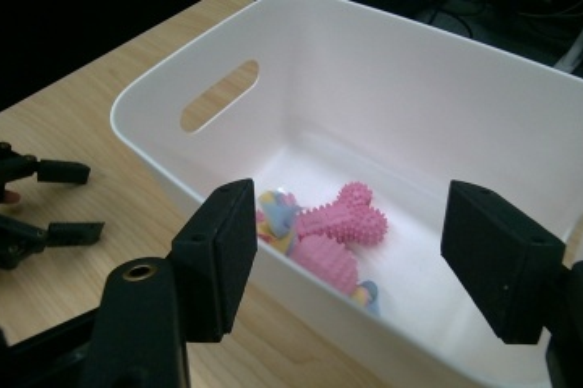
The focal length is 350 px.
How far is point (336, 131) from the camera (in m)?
0.35
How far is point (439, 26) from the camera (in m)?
1.62
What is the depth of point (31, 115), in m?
0.42
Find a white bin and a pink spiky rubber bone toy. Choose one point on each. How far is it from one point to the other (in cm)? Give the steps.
White bin: at (386, 104), depth ≈ 29.6 cm
Pink spiky rubber bone toy: at (347, 220), depth ≈ 28.1 cm
Gap in the image plane ≈ 10.3 cm
Depth gap = 29.6 - 28.1 = 1.5 cm
Total distance = sqrt(gap in the image plane^2 + depth gap^2) = sqrt(10.3^2 + 1.5^2) = 10.4 cm
